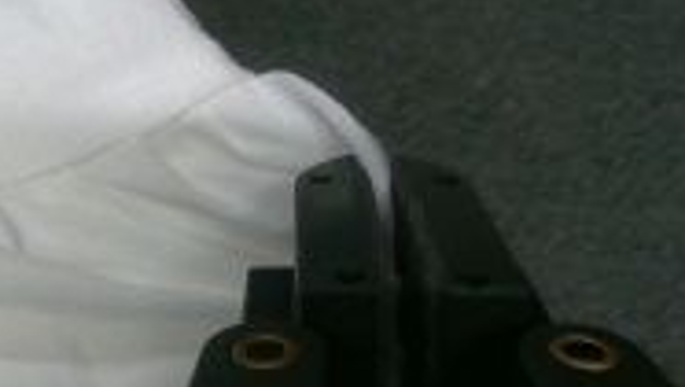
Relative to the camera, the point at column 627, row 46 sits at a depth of 100.7 cm.
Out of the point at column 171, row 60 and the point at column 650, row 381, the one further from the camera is the point at column 171, row 60.
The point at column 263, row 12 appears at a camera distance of 92.3 cm.
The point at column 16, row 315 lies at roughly 10.7 cm from the camera.
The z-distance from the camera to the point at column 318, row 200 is 9.4 cm.
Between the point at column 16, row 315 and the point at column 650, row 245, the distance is 85.3 cm.
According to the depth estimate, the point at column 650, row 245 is 87.3 cm from the camera.
